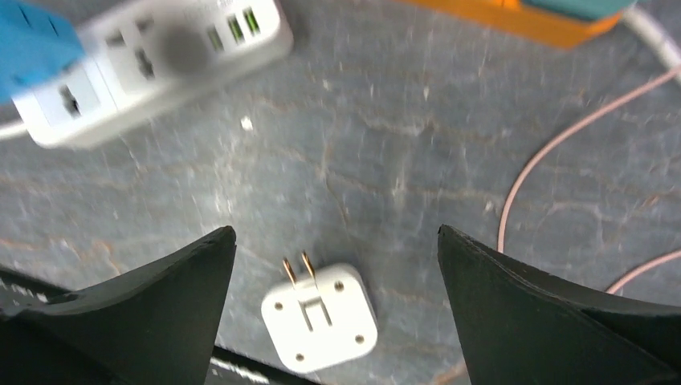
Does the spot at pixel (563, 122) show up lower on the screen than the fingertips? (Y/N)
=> N.
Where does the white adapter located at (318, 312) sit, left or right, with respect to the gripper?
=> left
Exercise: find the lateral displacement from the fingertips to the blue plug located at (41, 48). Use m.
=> 0.137 left
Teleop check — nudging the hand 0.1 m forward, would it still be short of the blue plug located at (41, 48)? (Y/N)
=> N.
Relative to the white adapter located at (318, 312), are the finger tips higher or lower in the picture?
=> Higher.
